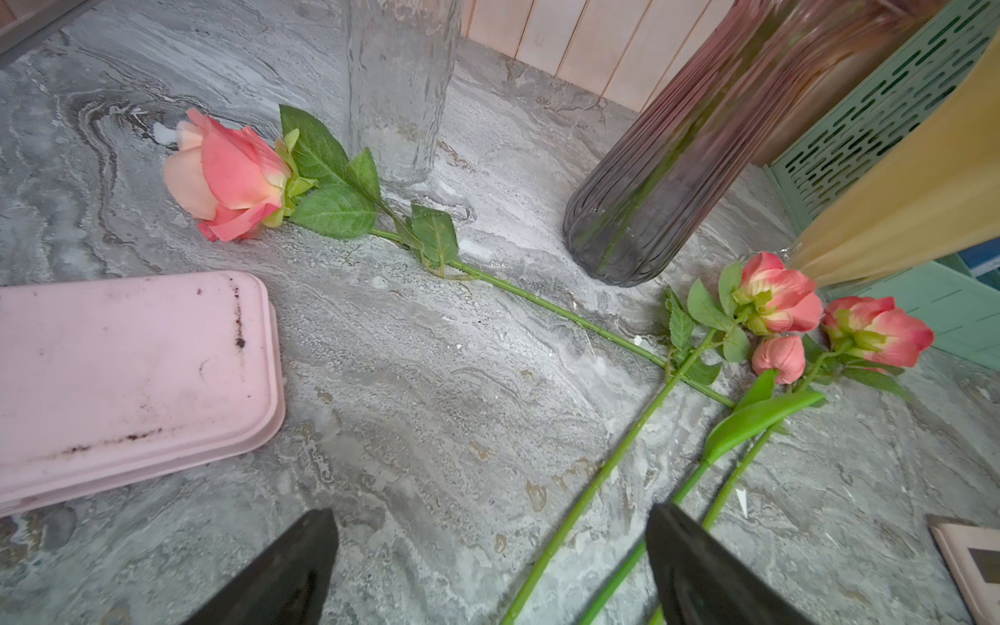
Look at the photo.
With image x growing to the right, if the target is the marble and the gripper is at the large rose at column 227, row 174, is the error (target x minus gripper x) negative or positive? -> Positive.
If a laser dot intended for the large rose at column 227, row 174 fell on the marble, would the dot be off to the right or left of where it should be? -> Right.
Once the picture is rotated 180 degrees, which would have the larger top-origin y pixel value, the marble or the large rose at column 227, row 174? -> The large rose.
